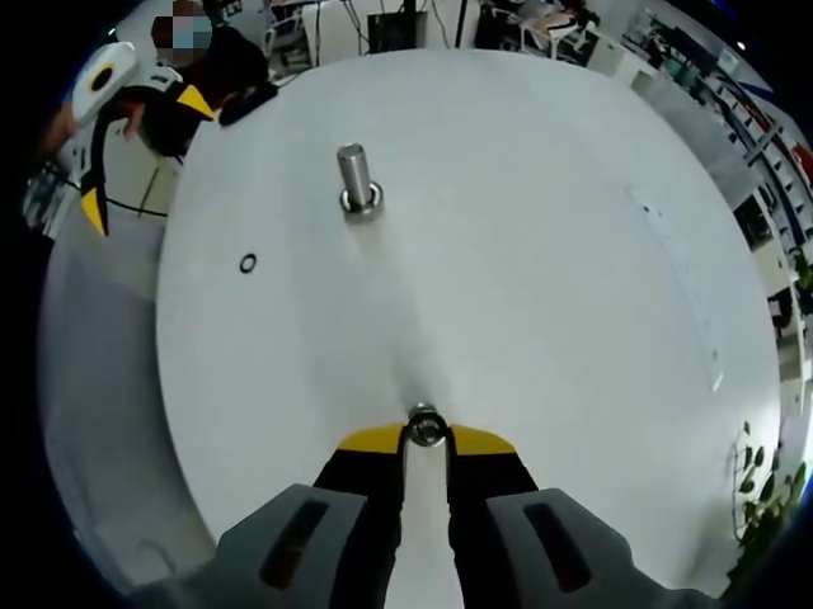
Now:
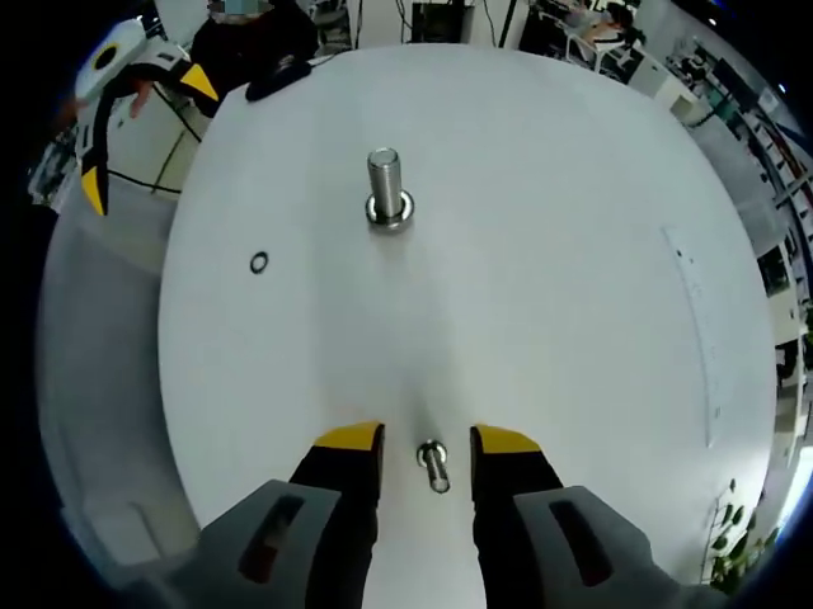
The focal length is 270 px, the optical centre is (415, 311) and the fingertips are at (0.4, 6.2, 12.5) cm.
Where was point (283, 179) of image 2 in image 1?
[264, 187]
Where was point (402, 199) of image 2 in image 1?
[371, 189]
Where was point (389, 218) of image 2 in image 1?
[361, 206]
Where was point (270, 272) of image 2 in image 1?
[258, 272]
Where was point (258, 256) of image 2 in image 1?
[247, 258]
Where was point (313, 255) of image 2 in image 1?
[296, 250]
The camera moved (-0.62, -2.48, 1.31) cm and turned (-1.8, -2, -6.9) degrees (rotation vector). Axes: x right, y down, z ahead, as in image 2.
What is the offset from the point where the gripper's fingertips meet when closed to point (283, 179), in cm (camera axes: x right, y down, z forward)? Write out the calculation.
Match in image 1: (264, 187)
Lens distortion: too large to triangulate
Depth ≈ 20.8 cm
Right of the camera ≈ -12.2 cm
Down from the camera ≈ -12.3 cm
Offset = (right, down, depth) − fingertips = (-12.2, -12.3, 20.8) − (0.4, 6.2, 12.5) = (-12.6, -18.5, 8.3) cm
Between the fingers? no
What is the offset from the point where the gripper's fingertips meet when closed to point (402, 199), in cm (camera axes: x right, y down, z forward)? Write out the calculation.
Match in image 1: (371, 189)
Lens distortion: too large to triangulate
Depth ≈ 18.0 cm
Right of the camera ≈ -0.9 cm
Down from the camera ≈ -7.9 cm
Offset = (right, down, depth) − fingertips = (-0.9, -7.9, 18.0) − (0.4, 6.2, 12.5) = (-1.3, -14.1, 5.5) cm
Between the fingers? no
